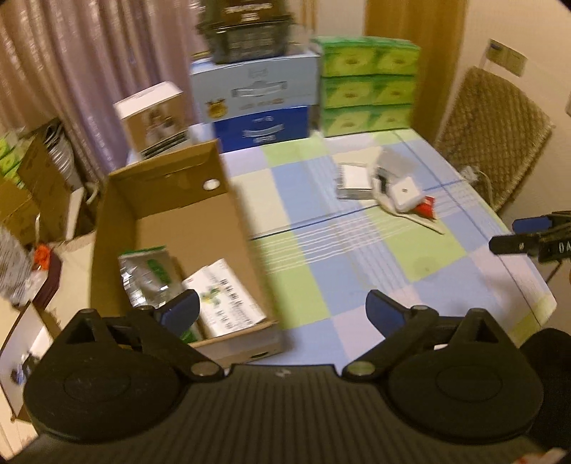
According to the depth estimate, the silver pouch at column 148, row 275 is 33.4 cm from the camera.
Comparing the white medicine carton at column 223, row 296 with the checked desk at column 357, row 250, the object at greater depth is the checked desk.
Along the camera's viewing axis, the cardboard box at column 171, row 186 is 47.1 cm out.
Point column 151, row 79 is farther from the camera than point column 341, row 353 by 85.0 cm.
